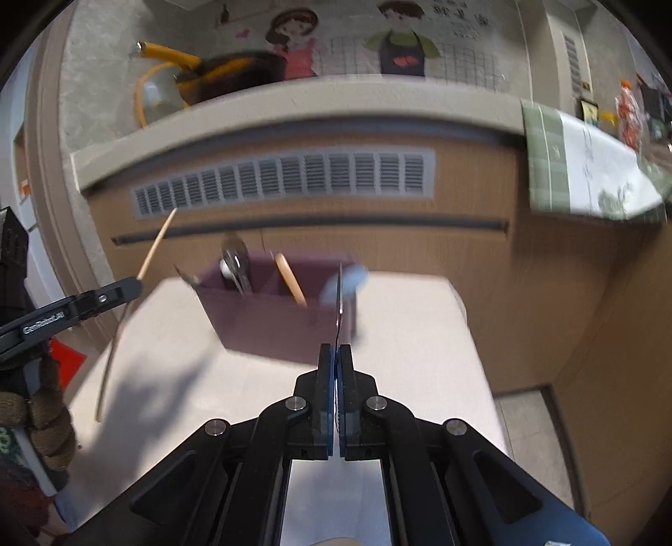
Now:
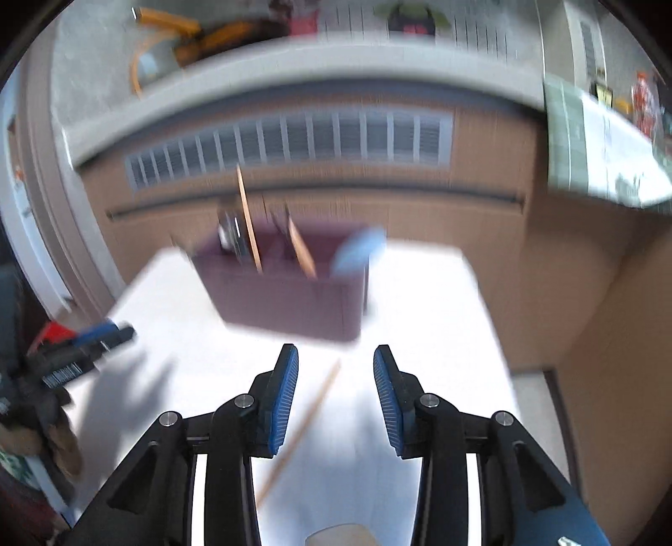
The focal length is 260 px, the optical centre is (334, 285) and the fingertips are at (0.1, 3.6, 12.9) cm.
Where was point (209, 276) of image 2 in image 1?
[211, 304]
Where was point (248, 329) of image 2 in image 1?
[248, 356]
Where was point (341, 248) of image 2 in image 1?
[330, 279]
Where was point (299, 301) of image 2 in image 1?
[294, 328]
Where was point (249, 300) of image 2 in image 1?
[249, 327]
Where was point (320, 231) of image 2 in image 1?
[311, 263]
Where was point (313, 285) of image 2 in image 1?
[307, 313]
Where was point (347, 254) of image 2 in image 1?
[335, 284]
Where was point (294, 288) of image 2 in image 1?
[290, 316]
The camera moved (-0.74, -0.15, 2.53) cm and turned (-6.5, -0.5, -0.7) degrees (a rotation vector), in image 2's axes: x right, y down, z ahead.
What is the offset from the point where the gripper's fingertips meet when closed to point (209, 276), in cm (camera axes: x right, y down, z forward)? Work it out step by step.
Match in image 1: (211, 304)
Lens distortion: small
Without the rotation = (211, 304) rotated by (6.5, 0.5, 0.7) degrees = (214, 273)
Disparity in x = 214 - 209 = 5 px, too small to triangulate
Depth ≈ 24.4 cm
Right of the camera ≈ -12.7 cm
Down from the camera ≈ -0.9 cm
From the fingertips = (right, down, depth) - fingertips = (-12.7, -0.9, 24.4) - (0.1, 3.6, 12.9) = (-12.8, -4.5, 11.5) cm
Between the fingers? no
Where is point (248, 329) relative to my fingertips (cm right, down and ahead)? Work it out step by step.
Match in image 1: (248, 356)
Lens distortion: small
Without the rotation = (248, 356) rotated by (6.5, 0.5, 0.7) degrees = (252, 324)
Disparity in y = 324 - 329 = -5 px, too small to triangulate
Depth ≈ 29.5 cm
Right of the camera ≈ -10.2 cm
Down from the camera ≈ 5.3 cm
From the fingertips = (right, down, depth) - fingertips = (-10.2, 5.3, 29.5) - (0.1, 3.6, 12.9) = (-10.3, 1.7, 16.6) cm
Between the fingers? no
